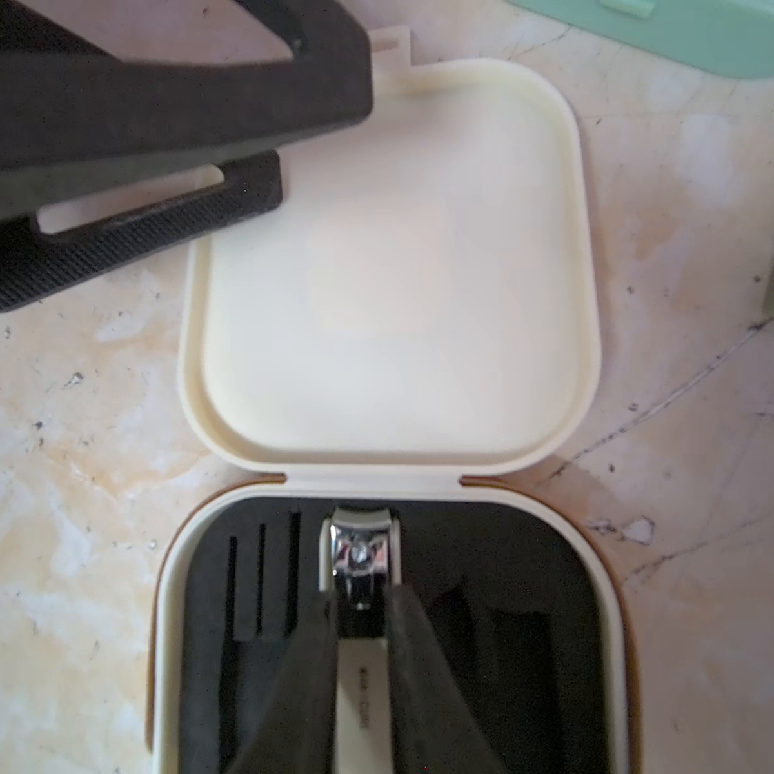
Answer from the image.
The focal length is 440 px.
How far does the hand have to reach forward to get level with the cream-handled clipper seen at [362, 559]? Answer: Roughly 1.2 centimeters.
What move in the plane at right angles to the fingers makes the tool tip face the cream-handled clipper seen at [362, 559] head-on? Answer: Shift 0.2 centimeters right and 0.8 centimeters up.
